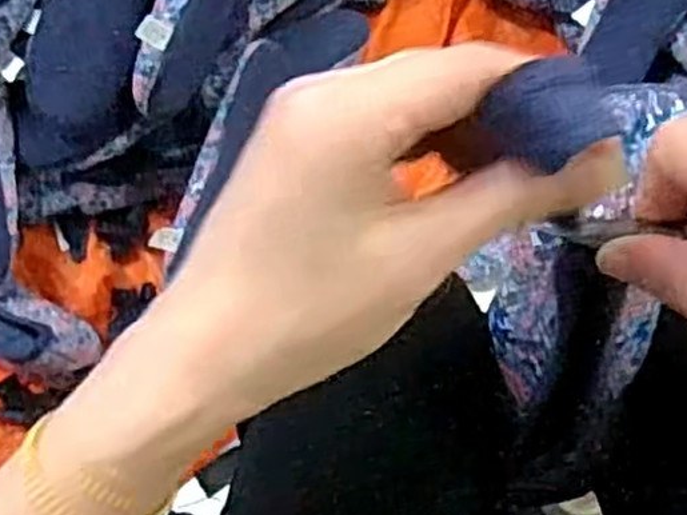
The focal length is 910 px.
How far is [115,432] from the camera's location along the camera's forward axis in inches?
9.57

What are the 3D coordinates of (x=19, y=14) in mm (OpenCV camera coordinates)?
(-276, -209, 787)

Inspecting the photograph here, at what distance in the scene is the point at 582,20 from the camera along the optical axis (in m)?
0.924

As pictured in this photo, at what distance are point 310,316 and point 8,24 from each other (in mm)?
663

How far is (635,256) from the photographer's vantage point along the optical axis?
0.273m

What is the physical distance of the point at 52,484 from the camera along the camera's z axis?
252 mm

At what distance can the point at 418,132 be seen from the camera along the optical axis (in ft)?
0.720

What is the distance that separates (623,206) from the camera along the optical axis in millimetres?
295

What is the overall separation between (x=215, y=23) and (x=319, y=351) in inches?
25.70

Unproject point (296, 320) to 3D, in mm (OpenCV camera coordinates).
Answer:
(-11, 15, 223)

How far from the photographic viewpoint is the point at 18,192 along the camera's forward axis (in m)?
0.855

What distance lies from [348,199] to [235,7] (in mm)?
695

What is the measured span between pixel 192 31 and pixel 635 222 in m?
0.592

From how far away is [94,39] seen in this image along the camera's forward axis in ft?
2.664

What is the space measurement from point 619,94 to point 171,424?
19.3 centimetres

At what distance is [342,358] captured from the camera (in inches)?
9.43

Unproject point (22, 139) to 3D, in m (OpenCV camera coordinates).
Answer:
(-0.289, -0.108, 0.840)

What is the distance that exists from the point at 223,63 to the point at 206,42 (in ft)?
0.136
